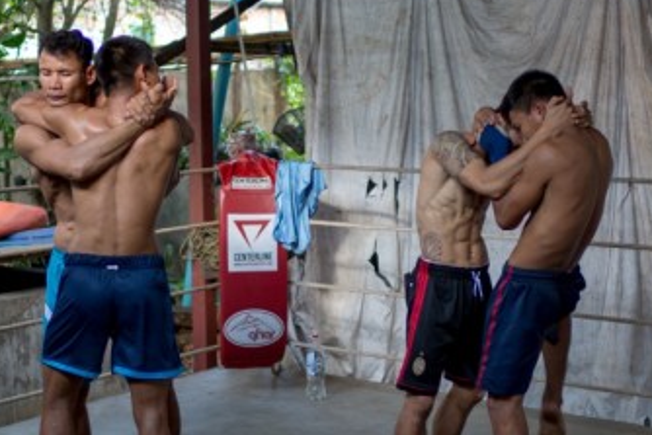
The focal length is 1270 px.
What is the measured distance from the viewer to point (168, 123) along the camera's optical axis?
13.3 feet

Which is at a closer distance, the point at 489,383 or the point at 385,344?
the point at 489,383

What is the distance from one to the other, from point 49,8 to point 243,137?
486cm

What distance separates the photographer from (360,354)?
6.28m

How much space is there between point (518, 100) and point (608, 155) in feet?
1.28

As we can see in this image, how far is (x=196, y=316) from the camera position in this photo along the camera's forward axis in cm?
687

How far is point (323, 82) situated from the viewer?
272 inches

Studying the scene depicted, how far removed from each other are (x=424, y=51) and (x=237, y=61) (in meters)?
3.73

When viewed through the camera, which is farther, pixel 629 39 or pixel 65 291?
pixel 629 39

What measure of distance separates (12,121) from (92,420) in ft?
14.6

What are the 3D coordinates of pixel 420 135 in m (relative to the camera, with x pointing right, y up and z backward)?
(0.49, 0.42, -6.61)

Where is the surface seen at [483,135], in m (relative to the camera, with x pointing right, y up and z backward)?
(0.53, 0.28, -4.38)

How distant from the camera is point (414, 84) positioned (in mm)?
6620

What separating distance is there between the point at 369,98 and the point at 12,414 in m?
2.65

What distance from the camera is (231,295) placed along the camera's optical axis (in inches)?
246

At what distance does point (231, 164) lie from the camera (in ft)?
20.5

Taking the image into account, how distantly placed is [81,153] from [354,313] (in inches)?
125

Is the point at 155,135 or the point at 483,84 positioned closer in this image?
the point at 155,135

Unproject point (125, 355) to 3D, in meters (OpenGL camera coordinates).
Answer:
(-0.64, -0.44, -4.00)

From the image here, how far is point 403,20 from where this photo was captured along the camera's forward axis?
6616 mm

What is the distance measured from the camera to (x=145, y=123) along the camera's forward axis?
3.95 metres
